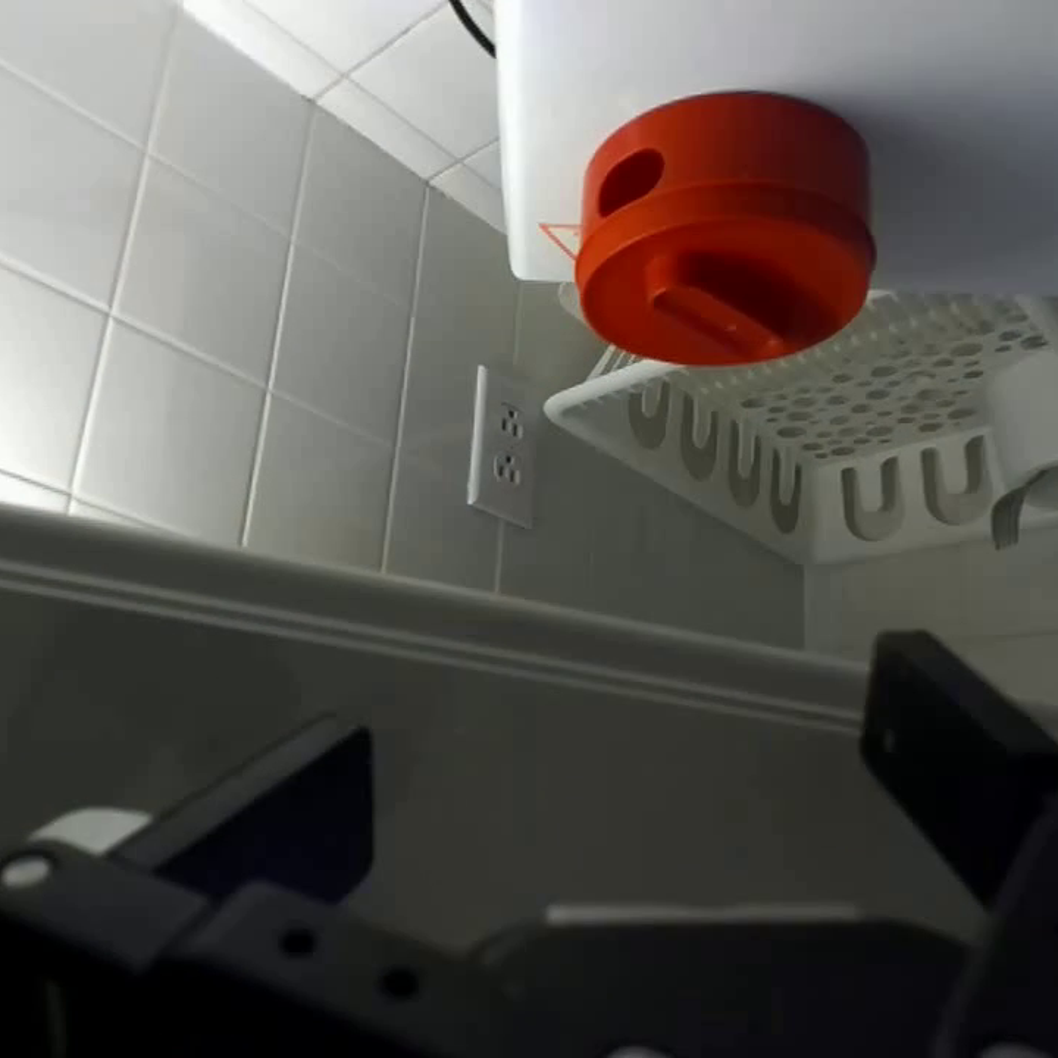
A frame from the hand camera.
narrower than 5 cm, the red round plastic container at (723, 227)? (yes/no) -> No.
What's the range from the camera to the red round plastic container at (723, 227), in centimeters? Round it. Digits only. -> 41
